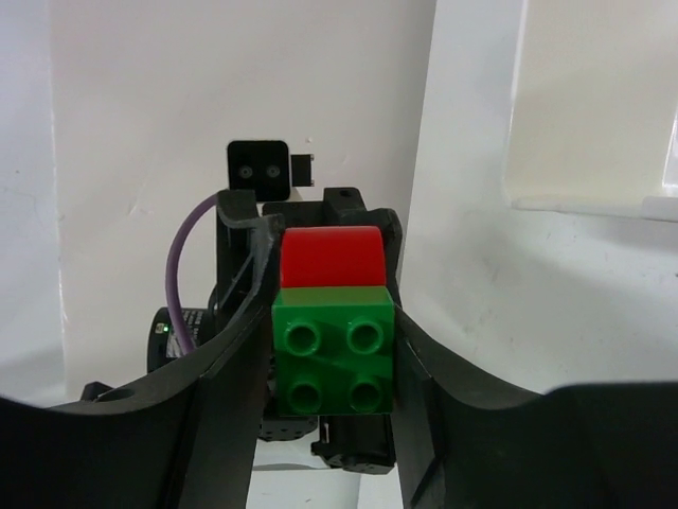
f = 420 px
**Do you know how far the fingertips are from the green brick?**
1.4 inches

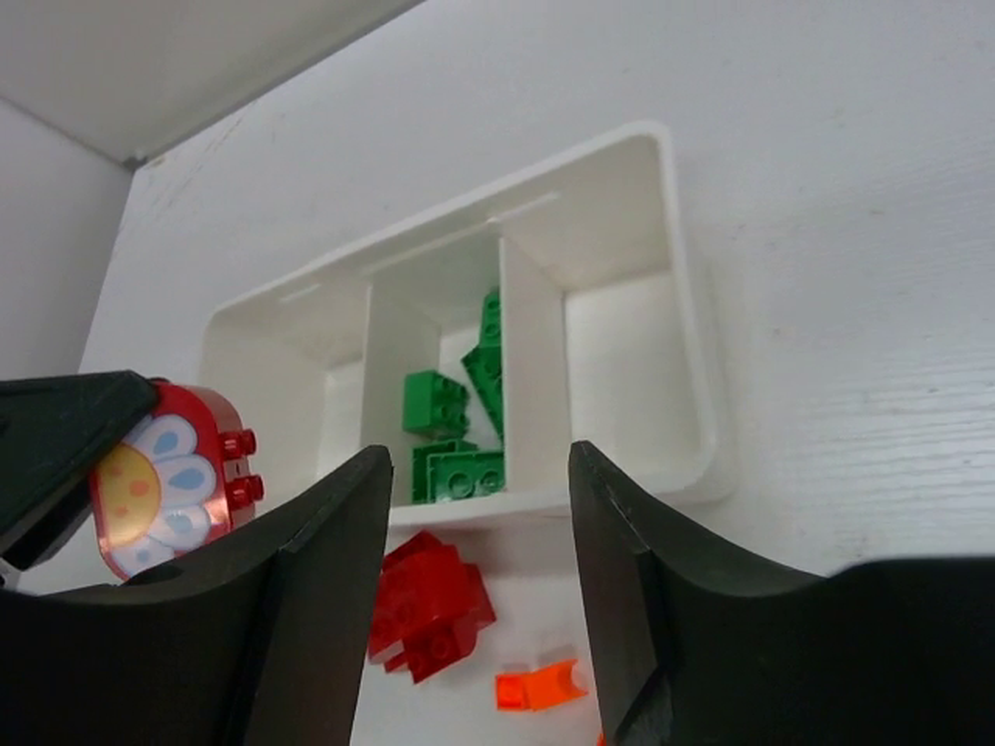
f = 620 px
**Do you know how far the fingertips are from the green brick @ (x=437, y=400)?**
7.2 inches

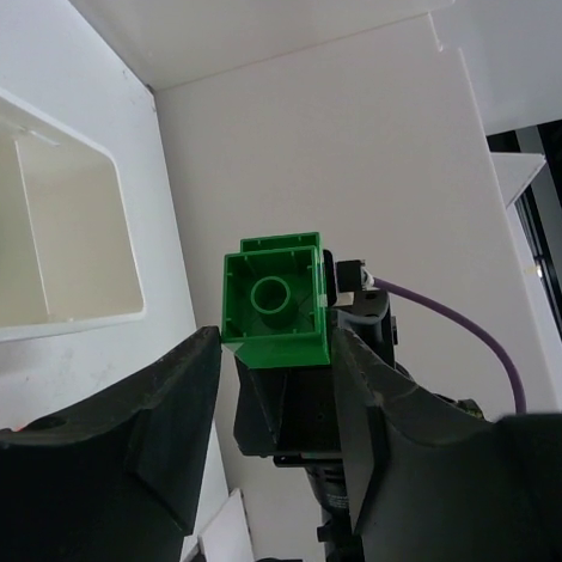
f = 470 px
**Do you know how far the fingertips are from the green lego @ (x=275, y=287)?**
0.7 inches

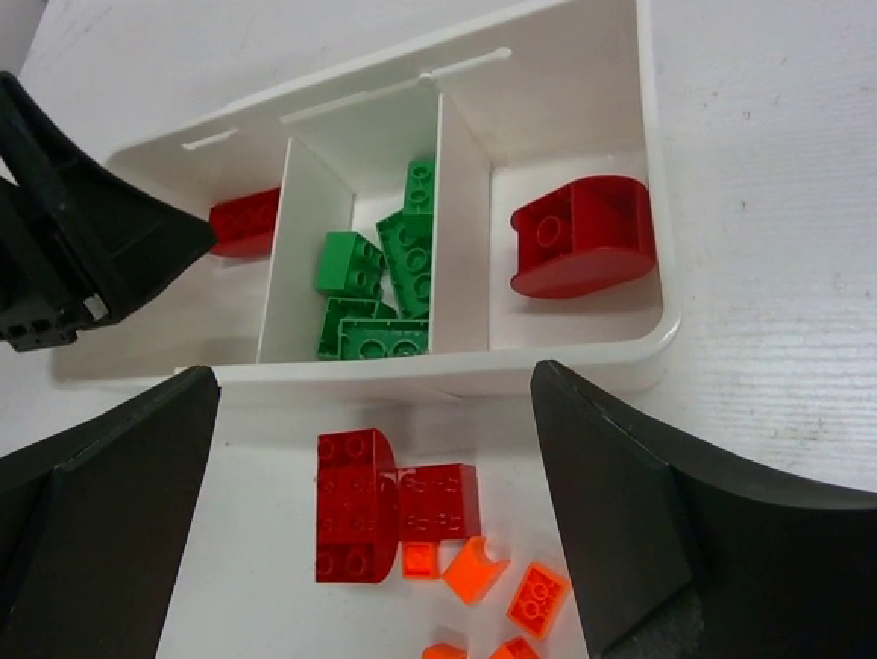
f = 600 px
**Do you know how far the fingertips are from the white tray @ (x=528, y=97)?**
6.6 inches

